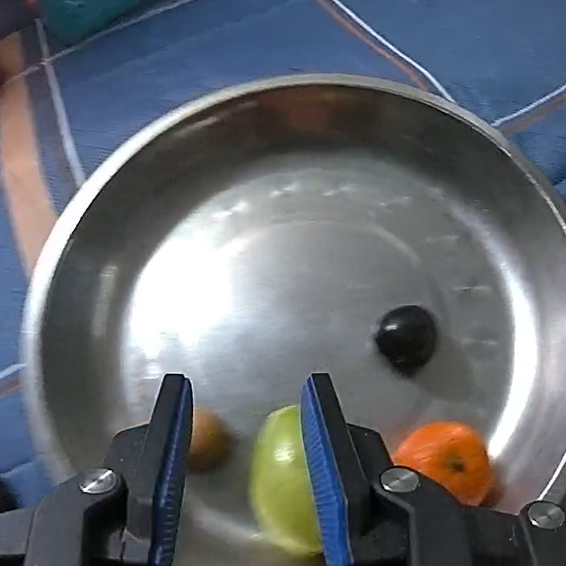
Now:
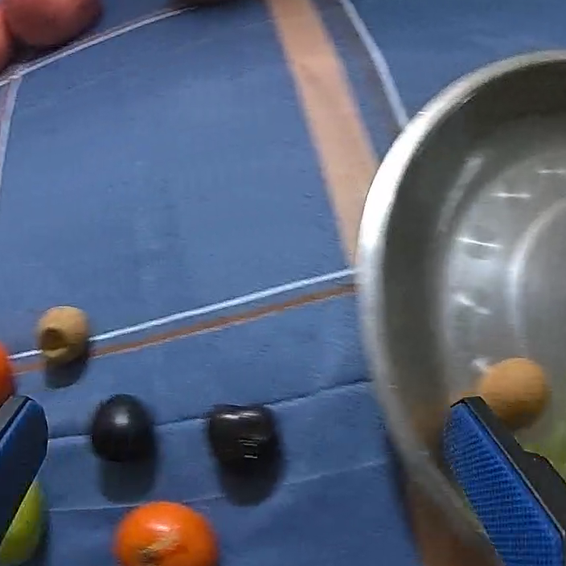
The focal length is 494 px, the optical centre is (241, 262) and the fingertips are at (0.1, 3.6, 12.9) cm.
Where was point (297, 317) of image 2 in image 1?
[13, 397]
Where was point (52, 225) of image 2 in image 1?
out of view
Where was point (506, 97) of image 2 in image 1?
[166, 156]
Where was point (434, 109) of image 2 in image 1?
[87, 194]
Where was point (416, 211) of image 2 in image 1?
[78, 291]
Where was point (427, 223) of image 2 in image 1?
[91, 302]
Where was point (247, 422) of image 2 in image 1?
out of view
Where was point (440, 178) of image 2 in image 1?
[101, 254]
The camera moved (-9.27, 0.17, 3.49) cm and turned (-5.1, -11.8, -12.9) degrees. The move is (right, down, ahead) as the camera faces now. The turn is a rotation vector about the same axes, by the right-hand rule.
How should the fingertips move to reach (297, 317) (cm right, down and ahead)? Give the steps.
In image 1: (13, 397)
Lens distortion: too large to triangulate
Depth by eye ≈ 19.5 cm
Right of the camera = (x − centre x) × depth / focal length = (297 − 241) × 19.5 / 494 = 2.2 cm
Down from the camera = (y − centre y) × depth / focal length = (317 − 262) × 19.5 / 494 = 2.2 cm
Offset = (right, down, depth) − fingertips = (2.2, 2.2, 19.5) − (0.1, 3.6, 12.9) = (2.1, -1.4, 6.6) cm
Would the fingertips close on that exact spot? no
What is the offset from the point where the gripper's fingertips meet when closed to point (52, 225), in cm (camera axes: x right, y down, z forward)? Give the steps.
In image 1: out of view, so can't triangulate
Depth by eye ≈ 25.0 cm
Right of the camera ≈ -10.1 cm
Down from the camera ≈ -2.0 cm
Offset = (right, down, depth) − fingertips = (-10.1, -2.0, 25.0) − (0.1, 3.6, 12.9) = (-10.2, -5.6, 12.1) cm
Would the fingertips close on that exact spot? no
